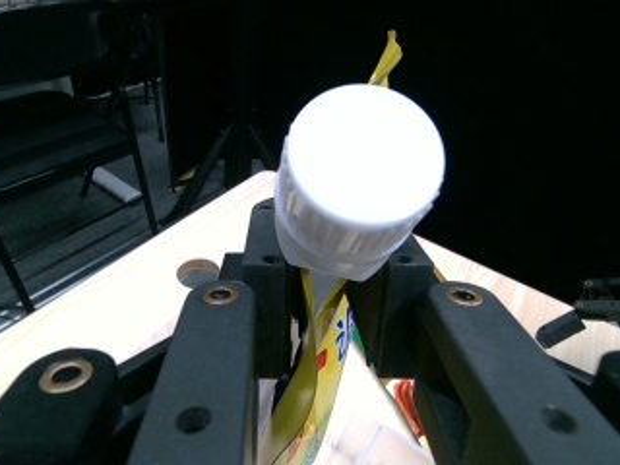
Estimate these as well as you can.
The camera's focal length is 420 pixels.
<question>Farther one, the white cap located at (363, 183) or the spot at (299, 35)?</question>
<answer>the spot at (299, 35)</answer>
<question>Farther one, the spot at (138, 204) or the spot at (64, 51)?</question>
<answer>the spot at (138, 204)</answer>
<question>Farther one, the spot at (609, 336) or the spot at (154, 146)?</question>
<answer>the spot at (154, 146)</answer>
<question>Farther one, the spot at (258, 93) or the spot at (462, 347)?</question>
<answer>the spot at (258, 93)</answer>
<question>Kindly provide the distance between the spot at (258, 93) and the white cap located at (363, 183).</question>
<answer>about 145.6 centimetres</answer>
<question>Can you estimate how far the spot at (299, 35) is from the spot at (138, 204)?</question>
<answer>about 82.9 centimetres</answer>
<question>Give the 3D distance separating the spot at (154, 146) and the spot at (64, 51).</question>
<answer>about 100.2 centimetres</answer>
